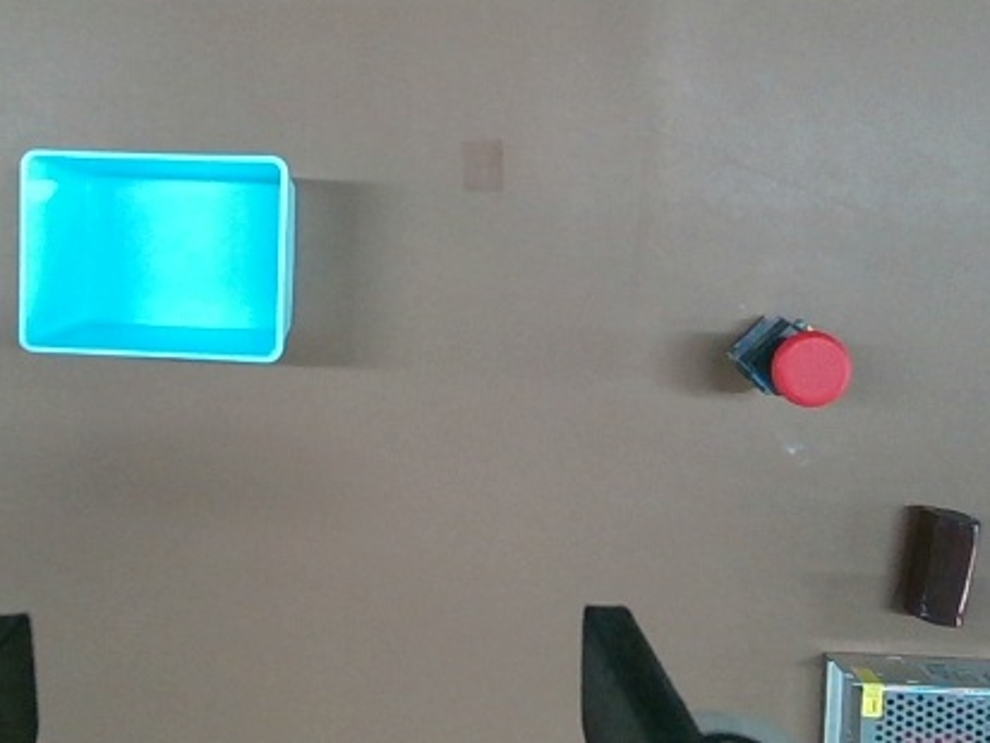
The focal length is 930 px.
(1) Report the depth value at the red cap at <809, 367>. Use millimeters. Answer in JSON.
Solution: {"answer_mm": 462}
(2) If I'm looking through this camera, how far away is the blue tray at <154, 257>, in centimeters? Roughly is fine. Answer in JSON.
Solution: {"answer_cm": 56}
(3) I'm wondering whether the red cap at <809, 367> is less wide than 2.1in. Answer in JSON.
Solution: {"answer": true}
